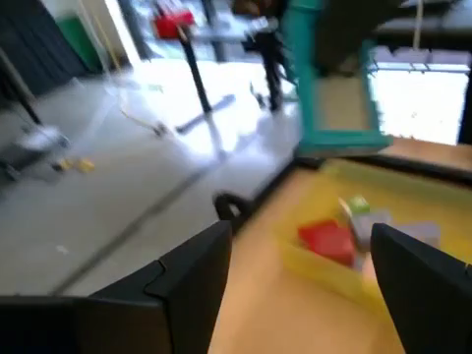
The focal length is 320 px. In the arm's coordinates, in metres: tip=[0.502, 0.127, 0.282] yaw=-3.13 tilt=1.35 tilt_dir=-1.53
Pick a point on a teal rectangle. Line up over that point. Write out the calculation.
Teal rectangle: pixel (331, 83)
Going straight down, the gripper lands: below the image
Gap right in the image: about 0.020 m
Gap up in the image: about 0.049 m
Image right, in the arm's axes = (cos(yaw), sin(yaw)) = (cos(-3.13), sin(-3.13)) = (-1.000, -0.012)
Image up, in the arm's axes = (-sin(yaw), cos(yaw)) = (0.012, -1.000)
Move = gap right * image right + gap up * image up = 0.020 * (-1.000, -0.012) + 0.049 * (0.012, -1.000) = (-0.019, -0.049) m
Goal = tip + move = (0.502, 0.127) + (-0.019, -0.049) = (0.483, 0.078) m
Distance to move = sqrt((-0.019)^2 + (-0.049)^2) = 0.053 m
Lined up before the move (within 0.02 m)? 0.053 >= 0.02, so no
